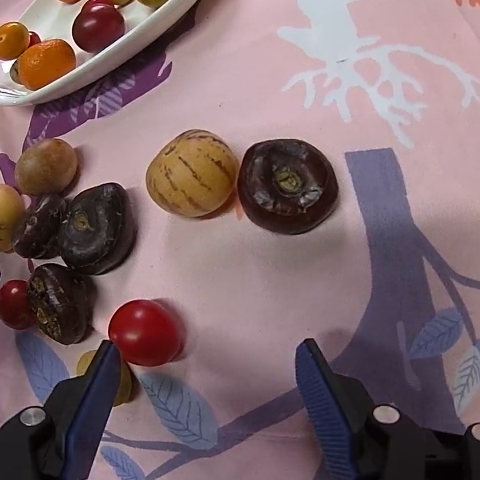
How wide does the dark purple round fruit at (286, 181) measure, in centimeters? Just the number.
4.2
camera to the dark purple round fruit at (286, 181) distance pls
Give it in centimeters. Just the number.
14.1
